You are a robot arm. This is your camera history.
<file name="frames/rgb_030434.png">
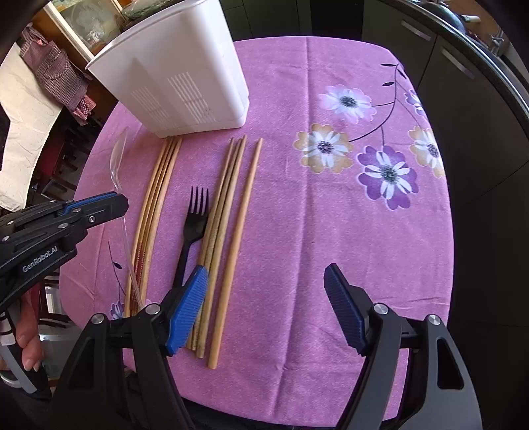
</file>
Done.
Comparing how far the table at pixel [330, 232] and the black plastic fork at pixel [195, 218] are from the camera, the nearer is the table.
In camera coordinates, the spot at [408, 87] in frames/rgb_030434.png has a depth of 0.203m.
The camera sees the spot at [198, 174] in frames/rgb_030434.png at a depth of 0.221m.
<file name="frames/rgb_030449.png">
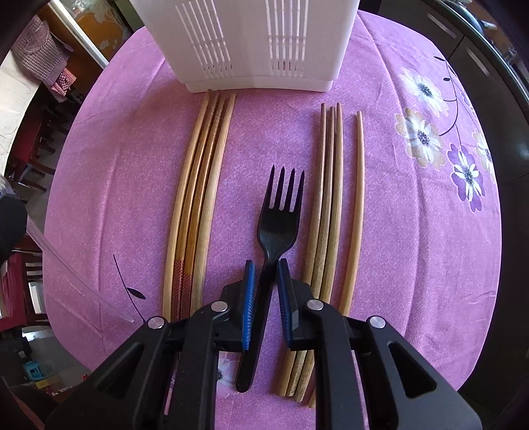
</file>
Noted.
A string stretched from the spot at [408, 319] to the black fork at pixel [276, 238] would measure 0.125m.
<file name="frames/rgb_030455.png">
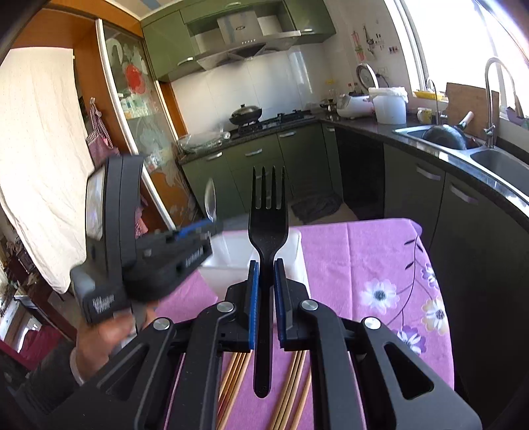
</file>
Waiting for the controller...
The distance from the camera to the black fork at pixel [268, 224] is 0.132m.
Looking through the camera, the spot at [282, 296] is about 0.089m away.
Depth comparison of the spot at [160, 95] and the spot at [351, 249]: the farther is the spot at [160, 95].
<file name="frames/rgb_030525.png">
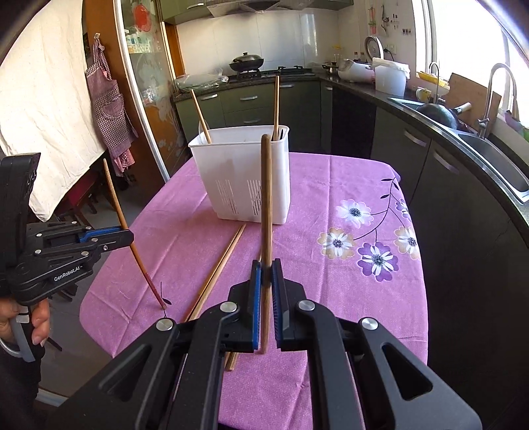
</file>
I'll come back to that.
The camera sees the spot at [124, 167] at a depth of 1.225m.
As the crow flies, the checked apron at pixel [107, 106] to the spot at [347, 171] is 1.374m.
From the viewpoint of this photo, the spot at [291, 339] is 0.066m away.
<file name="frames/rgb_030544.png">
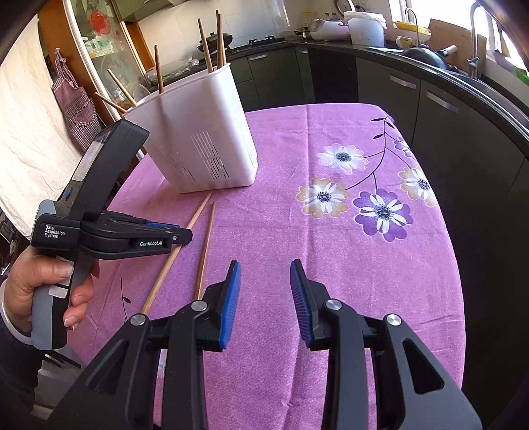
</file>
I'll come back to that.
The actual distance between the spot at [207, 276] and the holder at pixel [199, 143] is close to 0.153m.
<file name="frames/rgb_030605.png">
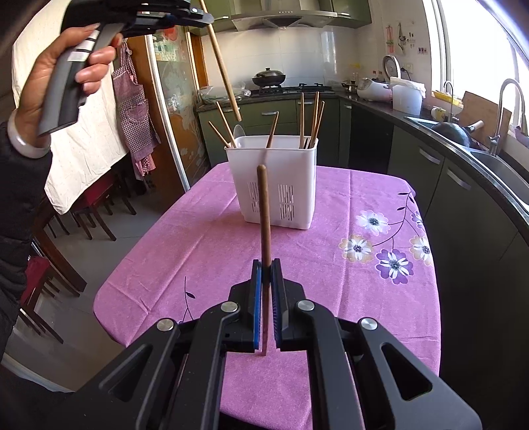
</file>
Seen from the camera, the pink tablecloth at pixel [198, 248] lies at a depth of 0.367m.
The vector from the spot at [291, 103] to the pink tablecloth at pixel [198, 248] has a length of 1.616m.
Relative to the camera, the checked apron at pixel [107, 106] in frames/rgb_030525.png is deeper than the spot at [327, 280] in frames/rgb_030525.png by 0.574m.
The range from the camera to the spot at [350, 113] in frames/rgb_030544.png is 0.350m.
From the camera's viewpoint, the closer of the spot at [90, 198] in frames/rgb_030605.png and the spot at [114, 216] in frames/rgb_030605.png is the spot at [90, 198] in frames/rgb_030605.png.
